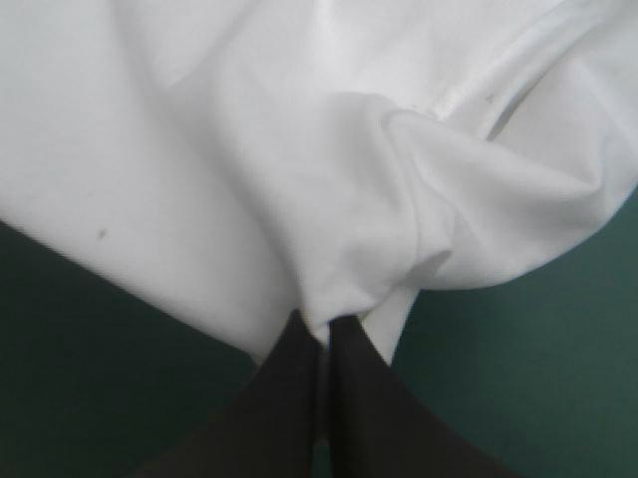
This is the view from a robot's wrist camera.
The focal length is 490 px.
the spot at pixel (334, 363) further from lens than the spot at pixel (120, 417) no
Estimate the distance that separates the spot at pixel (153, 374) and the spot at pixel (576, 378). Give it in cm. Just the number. 16.5
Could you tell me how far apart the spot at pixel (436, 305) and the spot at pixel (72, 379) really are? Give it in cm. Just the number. 15.2
